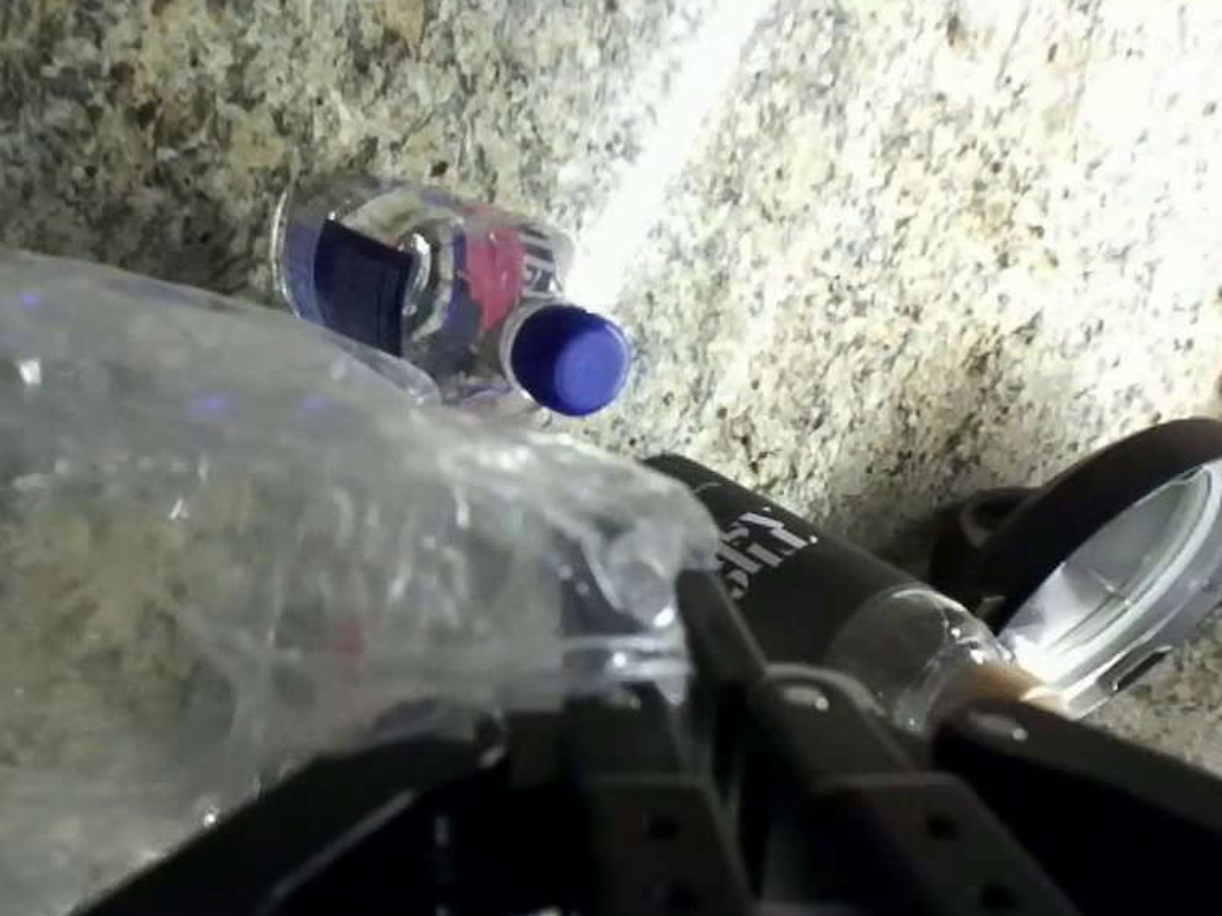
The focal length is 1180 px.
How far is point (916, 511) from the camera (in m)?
0.700
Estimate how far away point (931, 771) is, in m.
0.110
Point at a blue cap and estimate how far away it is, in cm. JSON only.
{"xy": [569, 346], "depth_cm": 32.8}
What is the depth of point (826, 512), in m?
0.667
